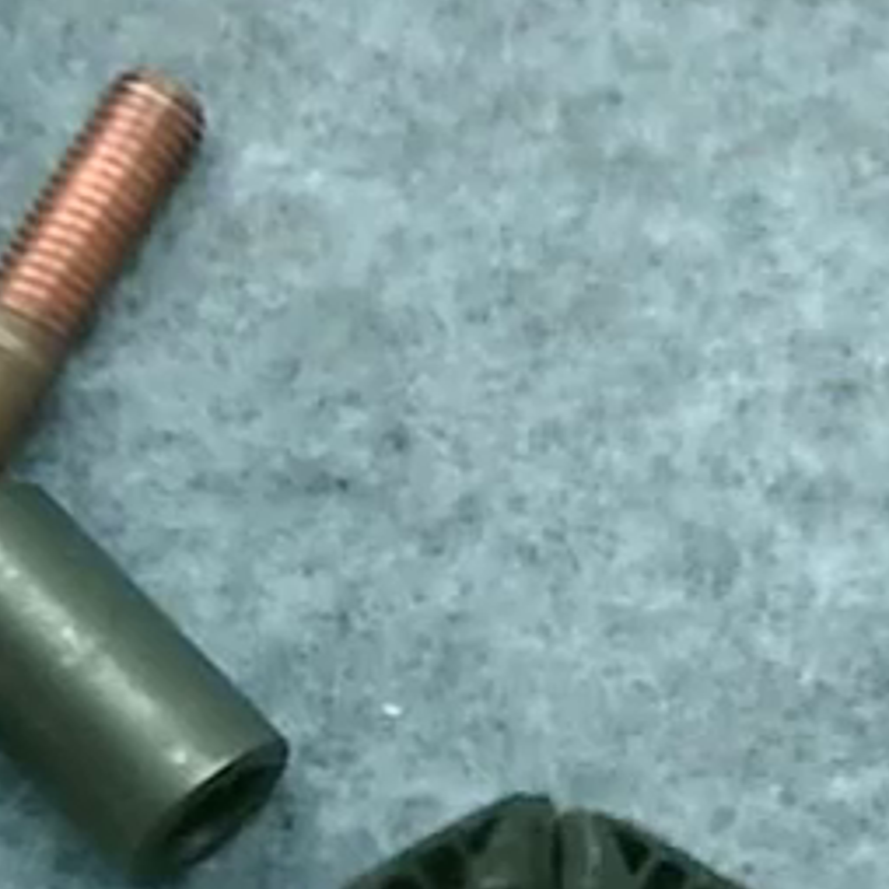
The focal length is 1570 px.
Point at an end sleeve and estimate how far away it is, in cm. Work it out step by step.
Pixel: (78, 663)
Opposite edges: (6, 747), (154, 603)
Size in the image = √((154 - 6)² + (747 - 603)²) = 206 px
Real size ≈ 1.7 cm
Depth = focal length × real size / size in the image = 1570 × 1.7 / 206 = 13.0 cm
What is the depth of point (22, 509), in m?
0.140
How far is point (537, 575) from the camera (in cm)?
14.4
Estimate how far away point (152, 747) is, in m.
0.129
